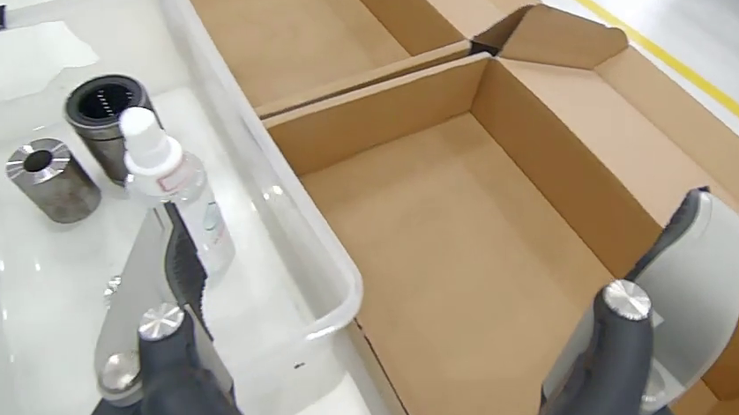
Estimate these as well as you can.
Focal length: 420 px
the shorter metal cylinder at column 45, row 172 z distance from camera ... 26.7 centimetres
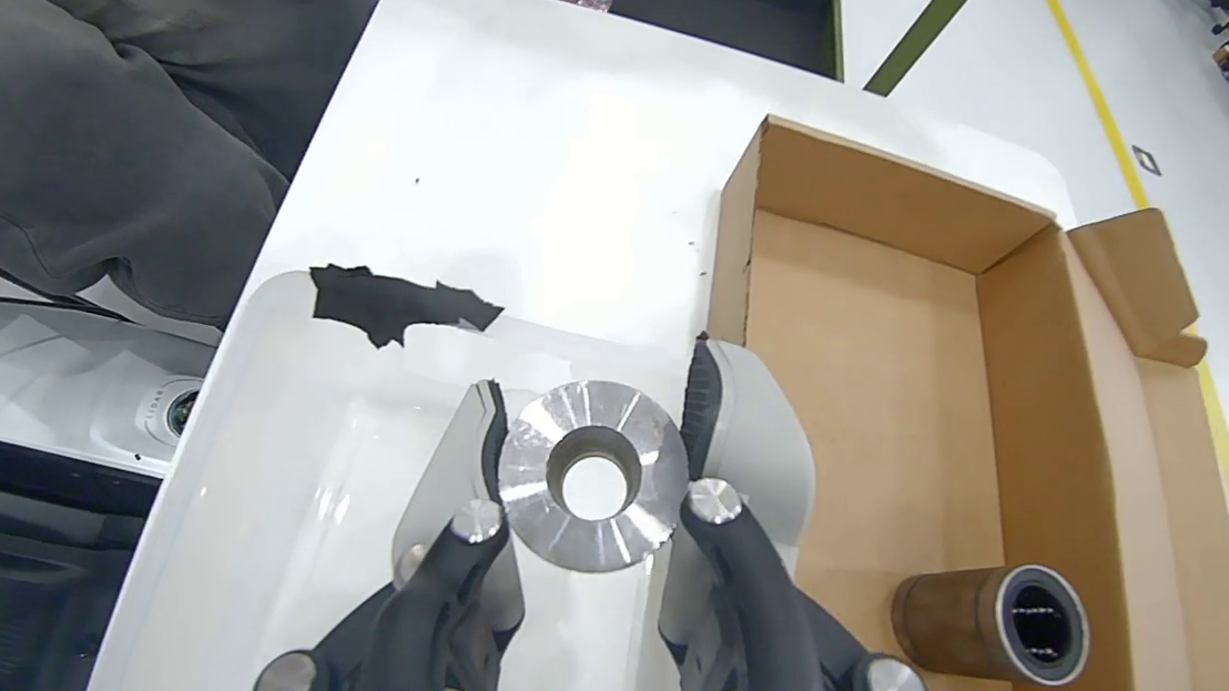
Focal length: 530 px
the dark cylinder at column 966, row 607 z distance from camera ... 24.0 centimetres
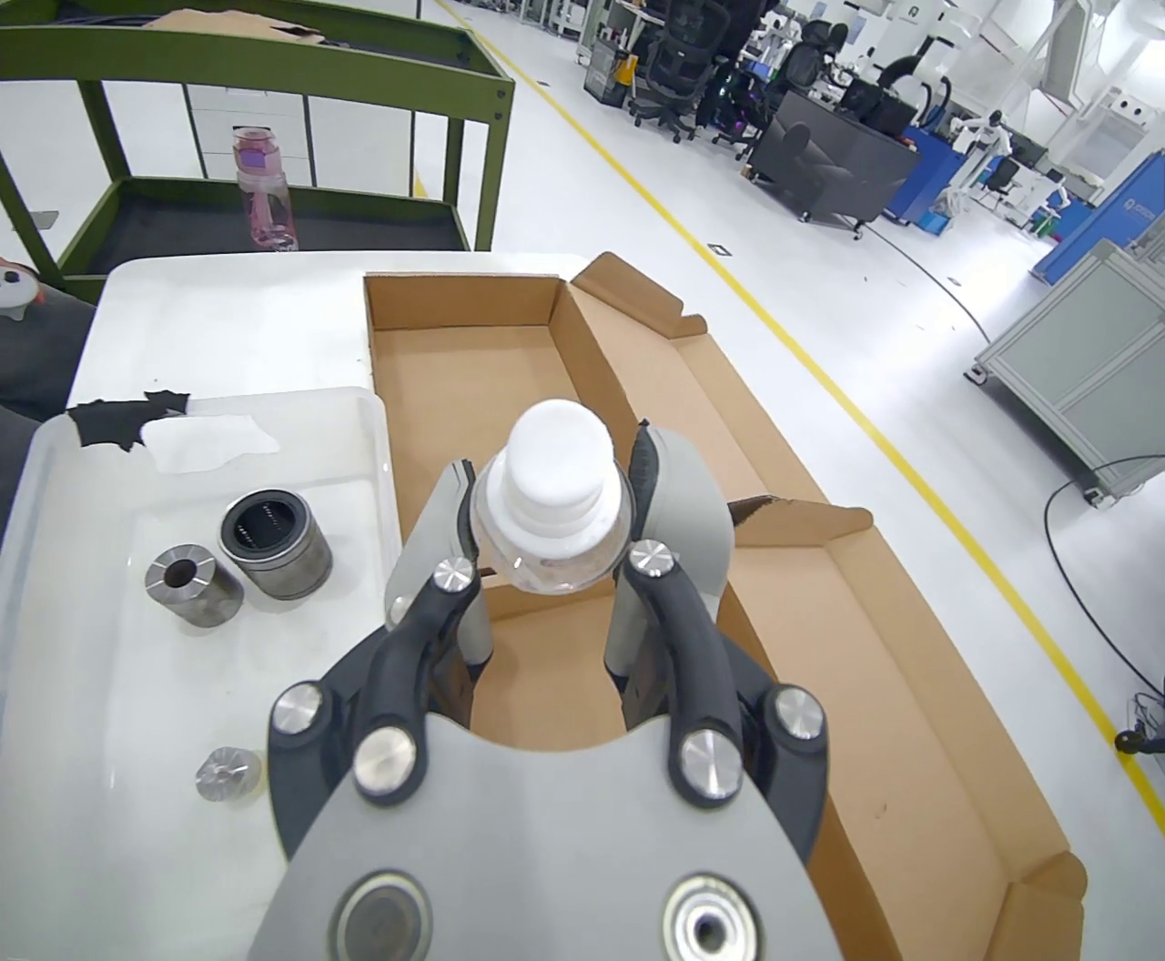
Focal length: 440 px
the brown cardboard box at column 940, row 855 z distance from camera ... 26.9 centimetres
